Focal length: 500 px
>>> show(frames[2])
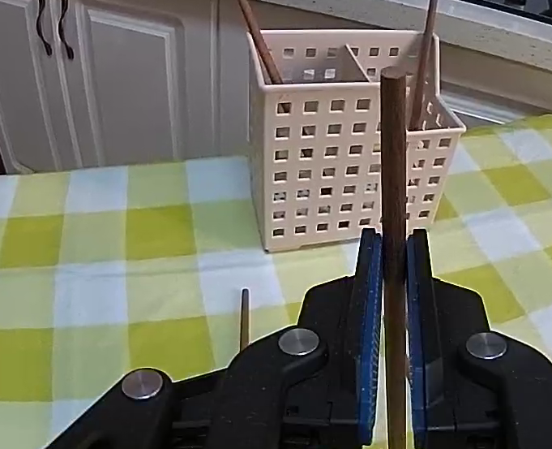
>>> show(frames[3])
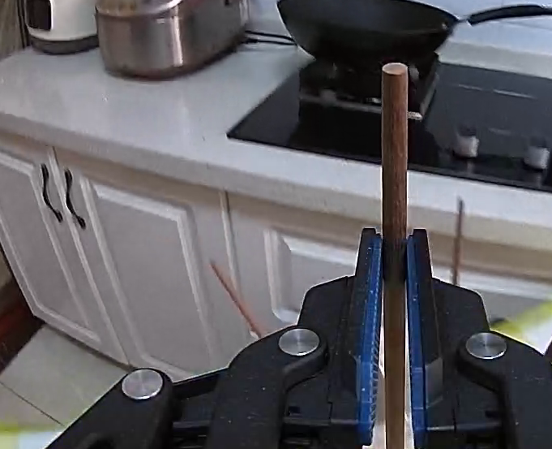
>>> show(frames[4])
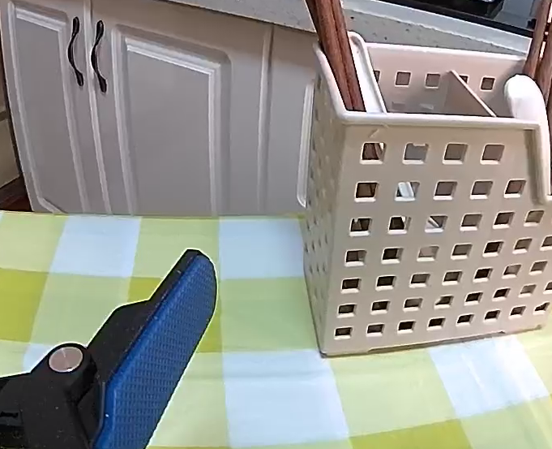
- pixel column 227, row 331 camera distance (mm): 280
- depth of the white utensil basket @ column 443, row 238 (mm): 215
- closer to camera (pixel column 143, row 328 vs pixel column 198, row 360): pixel column 143, row 328
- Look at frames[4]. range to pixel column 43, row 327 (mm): 268
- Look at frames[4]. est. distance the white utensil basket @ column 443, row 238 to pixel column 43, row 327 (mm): 227
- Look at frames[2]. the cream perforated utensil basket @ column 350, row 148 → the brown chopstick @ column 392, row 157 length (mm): 221
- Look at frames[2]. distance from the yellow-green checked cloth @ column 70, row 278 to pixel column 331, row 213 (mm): 207
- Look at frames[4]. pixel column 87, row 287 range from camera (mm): 297
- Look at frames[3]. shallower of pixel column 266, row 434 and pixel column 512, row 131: pixel column 266, row 434
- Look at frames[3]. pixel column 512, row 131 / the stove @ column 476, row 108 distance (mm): 95
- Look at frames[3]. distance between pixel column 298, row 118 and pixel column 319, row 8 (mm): 247
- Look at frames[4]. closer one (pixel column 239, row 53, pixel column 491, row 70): pixel column 491, row 70
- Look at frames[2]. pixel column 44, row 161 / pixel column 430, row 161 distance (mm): 1109
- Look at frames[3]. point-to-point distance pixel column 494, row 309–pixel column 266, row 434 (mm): 685
